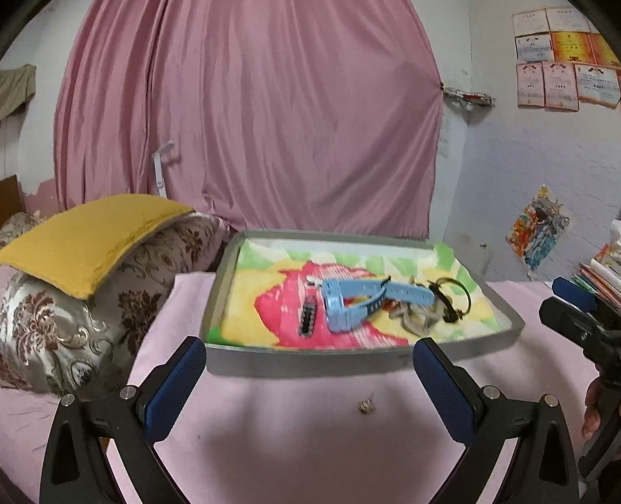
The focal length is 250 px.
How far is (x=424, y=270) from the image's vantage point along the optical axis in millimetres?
382

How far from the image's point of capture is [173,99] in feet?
3.288

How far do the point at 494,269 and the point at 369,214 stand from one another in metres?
0.759

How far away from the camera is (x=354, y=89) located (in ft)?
3.472

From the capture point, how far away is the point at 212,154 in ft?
3.797

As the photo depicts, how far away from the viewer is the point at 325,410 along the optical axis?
6.11 inches

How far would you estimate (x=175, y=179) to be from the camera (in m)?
1.177

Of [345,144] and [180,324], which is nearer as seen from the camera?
[180,324]

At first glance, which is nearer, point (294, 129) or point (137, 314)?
point (137, 314)

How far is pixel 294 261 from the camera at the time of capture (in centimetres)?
35.8

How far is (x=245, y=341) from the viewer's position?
0.653ft

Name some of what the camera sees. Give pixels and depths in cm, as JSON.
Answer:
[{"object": "tray", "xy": [314, 357], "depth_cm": 16.4}, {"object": "pink bed cover", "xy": [298, 424], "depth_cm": 14.2}]

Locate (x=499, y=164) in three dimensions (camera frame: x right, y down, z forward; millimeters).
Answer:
(992, -483, 978)

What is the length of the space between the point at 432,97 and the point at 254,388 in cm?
153.0

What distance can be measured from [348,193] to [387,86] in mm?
641

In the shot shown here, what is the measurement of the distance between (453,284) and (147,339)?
406 millimetres

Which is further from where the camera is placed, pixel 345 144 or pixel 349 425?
pixel 345 144

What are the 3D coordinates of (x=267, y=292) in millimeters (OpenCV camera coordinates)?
(-49, 46, 279)
